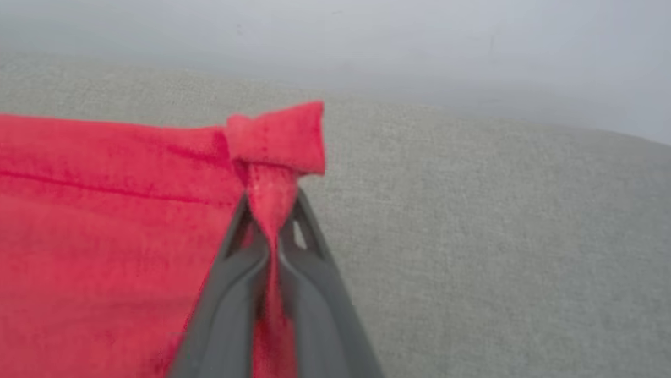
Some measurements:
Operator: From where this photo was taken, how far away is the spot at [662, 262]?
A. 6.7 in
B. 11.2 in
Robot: B
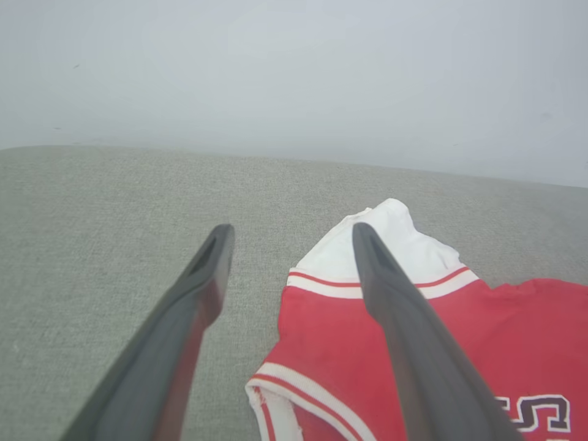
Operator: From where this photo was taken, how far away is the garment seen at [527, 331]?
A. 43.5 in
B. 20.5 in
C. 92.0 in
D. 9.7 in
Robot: D
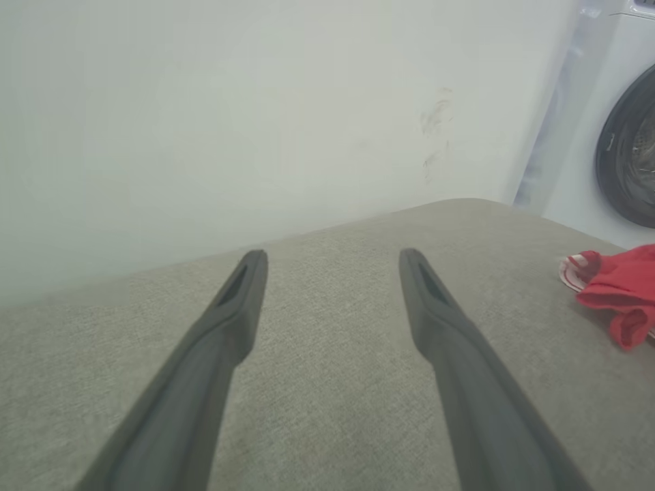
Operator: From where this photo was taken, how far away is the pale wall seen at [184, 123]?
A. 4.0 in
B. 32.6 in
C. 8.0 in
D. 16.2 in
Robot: D
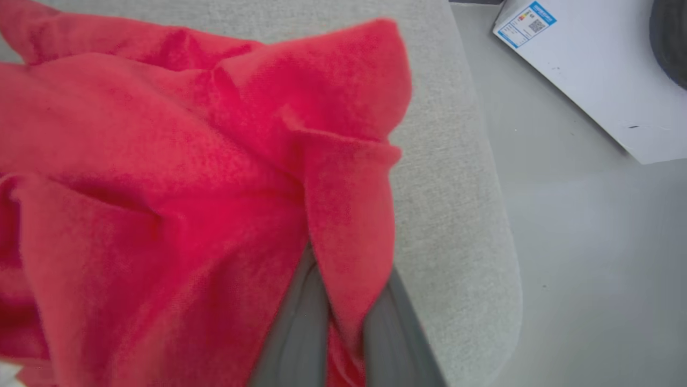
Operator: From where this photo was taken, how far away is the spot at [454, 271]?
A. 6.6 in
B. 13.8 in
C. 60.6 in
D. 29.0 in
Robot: A
